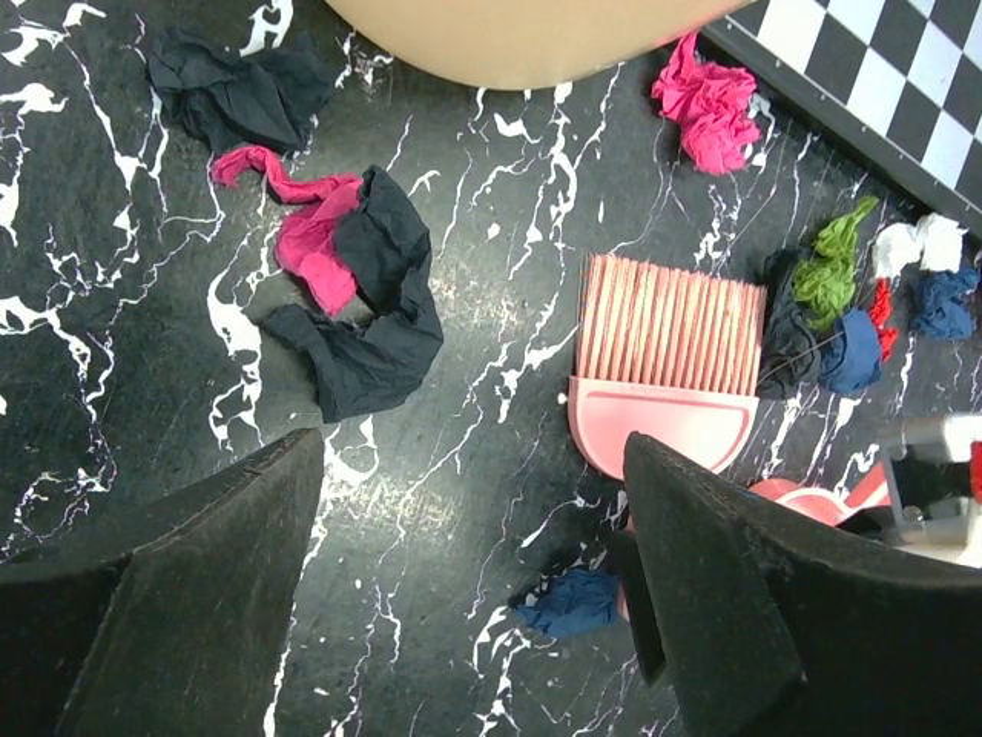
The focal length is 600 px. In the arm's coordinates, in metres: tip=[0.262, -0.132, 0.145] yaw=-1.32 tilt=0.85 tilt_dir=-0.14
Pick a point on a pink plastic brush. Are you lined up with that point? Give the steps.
Pink plastic brush: pixel (669, 337)
Where the gripper would land if lowered straight down: (362, 387)
Gap right in the image ~ 0.164 m
Gap up in the image ~ 0.019 m
Image right, in the arm's axes = (cos(yaw), sin(yaw)) = (cos(-1.32), sin(-1.32)) = (0.248, -0.969)
Image up, in the arm's axes = (-sin(yaw), cos(yaw)) = (0.969, 0.248)
Move = gap right * image right + gap up * image up = 0.164 * (0.248, -0.969) + 0.019 * (0.969, 0.248) = (0.059, -0.154) m
Goal = tip + move = (0.262, -0.132) + (0.059, -0.154) = (0.321, -0.286) m
Length of the move = sqrt(0.059**2 + (-0.154)**2) = 0.165 m
Lined up (within 0.02 m)? 0.165 >= 0.02, so no
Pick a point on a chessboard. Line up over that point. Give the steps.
Chessboard: pixel (884, 72)
Where the gripper would land if lowered straight down: (362, 387)
Gap right in the image ~ 0.288 m
Gap up in the image ~ 0.166 m
Image right, in the arm's axes = (cos(yaw), sin(yaw)) = (cos(-1.32), sin(-1.32)) = (0.248, -0.969)
Image up, in the arm's axes = (-sin(yaw), cos(yaw)) = (0.969, 0.248)
Move = gap right * image right + gap up * image up = 0.288 * (0.248, -0.969) + 0.166 * (0.969, 0.248) = (0.232, -0.238) m
Goal = tip + move = (0.262, -0.132) + (0.232, -0.238) = (0.494, -0.370) m
Length of the move = sqrt(0.232**2 + (-0.238)**2) = 0.332 m
Lined up to begin with (within 0.02 m)? 0.332 >= 0.02, so no
